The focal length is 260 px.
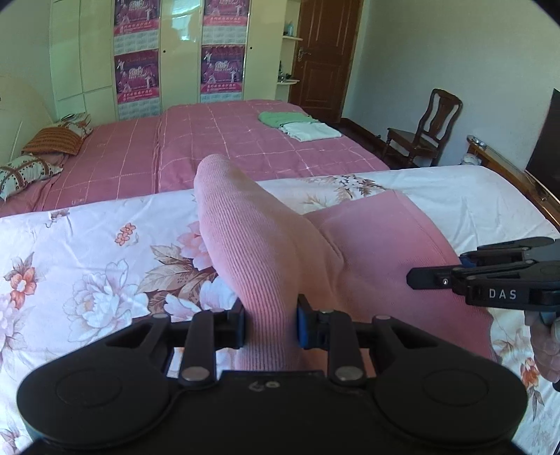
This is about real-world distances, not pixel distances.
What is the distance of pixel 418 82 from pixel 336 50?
42.45 inches

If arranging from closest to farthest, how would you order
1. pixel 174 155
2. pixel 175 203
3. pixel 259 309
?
pixel 259 309, pixel 175 203, pixel 174 155

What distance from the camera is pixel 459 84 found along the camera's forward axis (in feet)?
5.18

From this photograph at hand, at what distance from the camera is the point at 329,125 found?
305.0 centimetres

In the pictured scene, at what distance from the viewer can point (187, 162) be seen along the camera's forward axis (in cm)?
90.8

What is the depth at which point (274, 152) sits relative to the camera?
1.05 m

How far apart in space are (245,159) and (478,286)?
95.2 centimetres

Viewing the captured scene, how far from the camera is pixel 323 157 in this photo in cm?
106.3

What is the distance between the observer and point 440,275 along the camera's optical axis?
17.1 cm

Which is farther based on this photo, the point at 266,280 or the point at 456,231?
the point at 456,231

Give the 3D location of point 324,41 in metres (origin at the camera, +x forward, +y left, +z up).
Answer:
(2.341, -0.592, 2.260)

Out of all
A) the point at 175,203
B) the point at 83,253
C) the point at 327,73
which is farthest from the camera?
the point at 327,73

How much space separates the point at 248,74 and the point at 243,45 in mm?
290

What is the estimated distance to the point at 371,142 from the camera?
110.97 inches

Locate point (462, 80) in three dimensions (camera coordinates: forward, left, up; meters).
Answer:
(1.535, -1.673, 1.396)

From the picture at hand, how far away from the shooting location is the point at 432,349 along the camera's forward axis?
0.212ft

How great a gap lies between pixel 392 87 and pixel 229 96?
179.1 centimetres

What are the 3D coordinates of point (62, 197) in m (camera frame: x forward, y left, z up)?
(0.800, 0.867, 0.167)

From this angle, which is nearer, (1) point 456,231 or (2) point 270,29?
(1) point 456,231

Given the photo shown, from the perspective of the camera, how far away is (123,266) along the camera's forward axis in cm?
26.1

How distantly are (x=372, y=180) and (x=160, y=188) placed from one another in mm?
698

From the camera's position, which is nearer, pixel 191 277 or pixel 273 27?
pixel 191 277

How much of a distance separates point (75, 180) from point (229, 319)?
1204 millimetres
